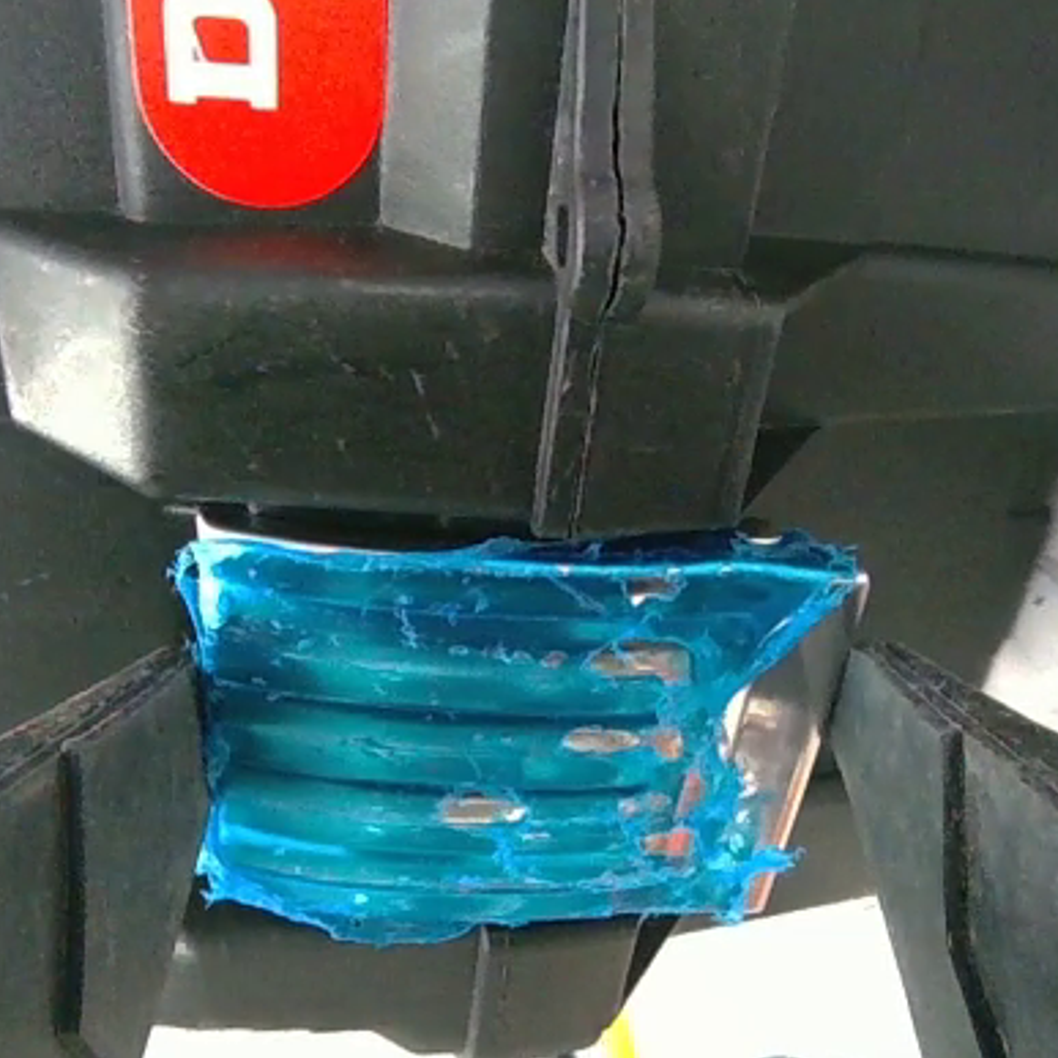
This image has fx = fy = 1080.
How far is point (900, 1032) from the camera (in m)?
0.25
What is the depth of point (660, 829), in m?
0.14
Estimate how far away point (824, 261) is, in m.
0.14
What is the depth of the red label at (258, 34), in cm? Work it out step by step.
True size: about 2.5 cm
Edge pixels: (132, 34), (386, 34)
Apparent size = 386 - 132 = 254 px
Depth = focal length * true size / apparent size = 1080 * 2.5 / 254 = 10.6 cm
